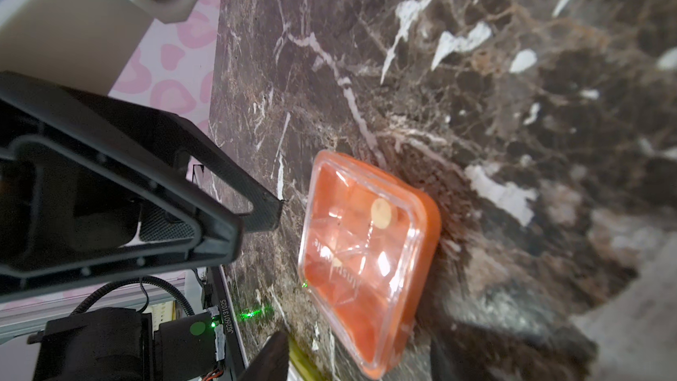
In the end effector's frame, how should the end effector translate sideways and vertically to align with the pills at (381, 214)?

You'd move 9 millimetres to the right and 34 millimetres up.

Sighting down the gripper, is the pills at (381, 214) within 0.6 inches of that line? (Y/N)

N

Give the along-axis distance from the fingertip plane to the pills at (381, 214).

27 millimetres ahead.

